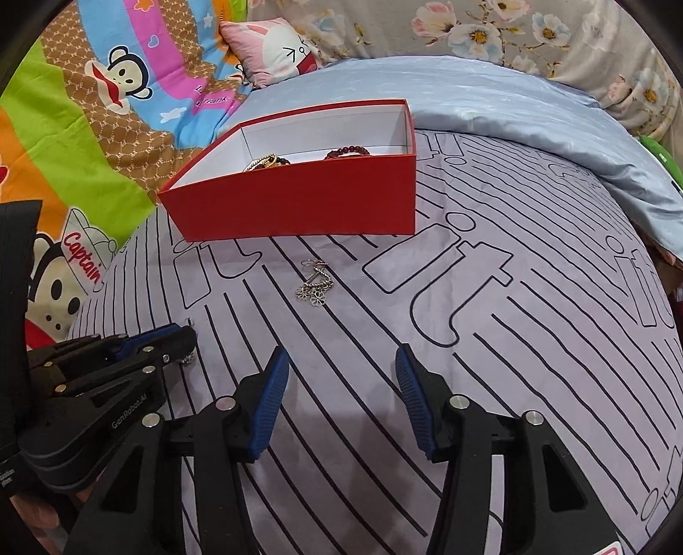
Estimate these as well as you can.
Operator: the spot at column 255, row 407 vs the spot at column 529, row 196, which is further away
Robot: spot at column 529, row 196
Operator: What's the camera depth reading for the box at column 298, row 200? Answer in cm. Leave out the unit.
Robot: 18.3
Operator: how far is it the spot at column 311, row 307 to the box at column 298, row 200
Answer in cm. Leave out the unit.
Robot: 7.8
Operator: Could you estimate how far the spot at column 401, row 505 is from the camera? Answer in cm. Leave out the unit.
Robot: 9.1
